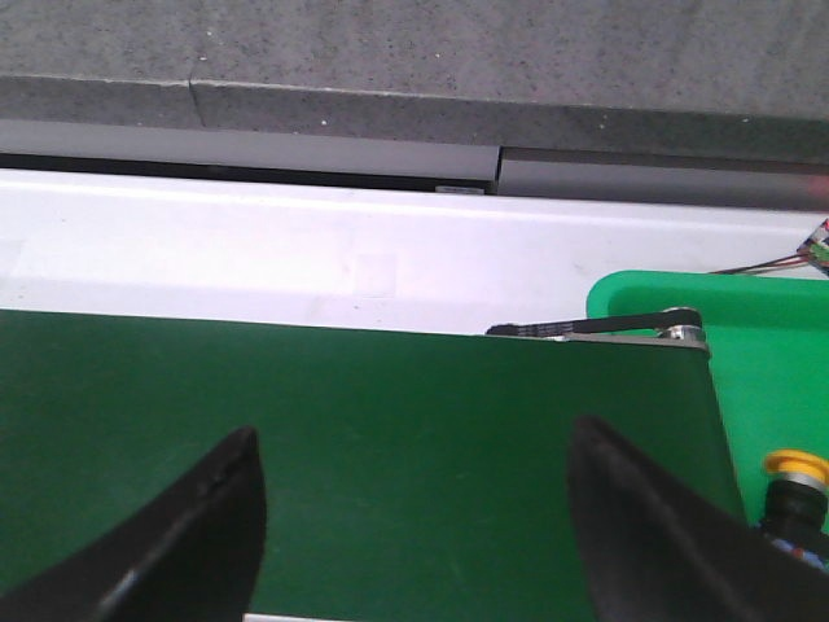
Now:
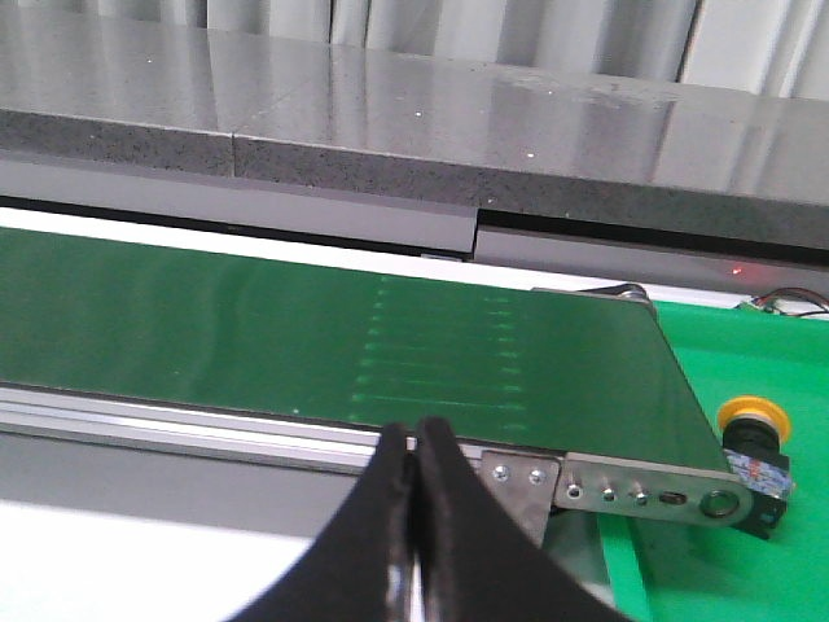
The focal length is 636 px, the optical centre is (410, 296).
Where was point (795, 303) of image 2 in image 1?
out of view
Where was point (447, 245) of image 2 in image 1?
[466, 175]
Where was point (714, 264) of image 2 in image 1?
[787, 180]
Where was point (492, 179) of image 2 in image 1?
[519, 115]
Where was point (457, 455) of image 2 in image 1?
on the gripper
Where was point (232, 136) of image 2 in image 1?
[189, 84]
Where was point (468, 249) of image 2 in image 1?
[491, 178]
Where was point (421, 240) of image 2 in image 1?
[435, 172]
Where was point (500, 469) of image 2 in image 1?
out of view
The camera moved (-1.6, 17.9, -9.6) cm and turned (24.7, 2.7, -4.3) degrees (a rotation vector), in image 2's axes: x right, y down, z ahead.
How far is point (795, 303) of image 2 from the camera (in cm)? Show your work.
Same point in image 1: out of view, so can't triangulate
Estimated depth ≈ 57.3 cm
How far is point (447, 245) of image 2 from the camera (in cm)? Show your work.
Same point in image 1: (466, 175)
Lens distortion: small
Corrected for the turn = (466, 175) rotated by (-24.7, -2.7, 4.3) degrees = (434, 457)
Disparity in y = 457 - 245 = 212 px
Pixels from centre = 457 - 296 = 161 px
Depth = (focal length × move down - pixels from centre × move ahead) / disparity = (636 × 17.9 - 161 × (-9.6)) / 212 = (11384.4 - (-1545.6)) / 212 = 12930 / 212 = 61.0 cm
